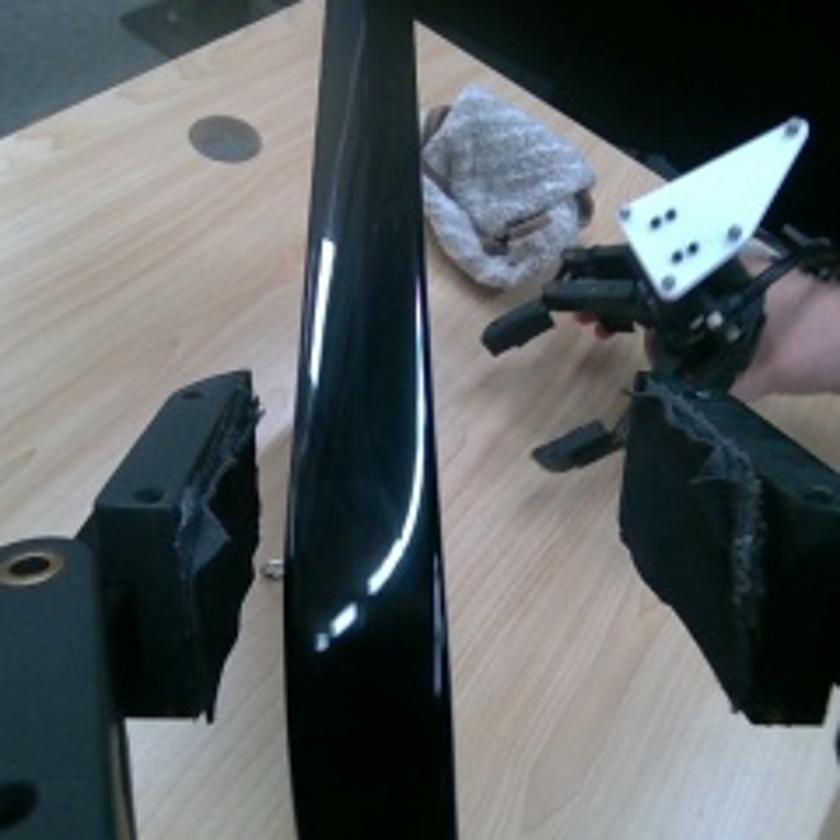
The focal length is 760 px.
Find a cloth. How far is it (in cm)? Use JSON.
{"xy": [509, 180], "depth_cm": 48.4}
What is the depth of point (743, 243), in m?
0.317
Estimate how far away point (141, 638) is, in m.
0.073
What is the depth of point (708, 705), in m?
0.374
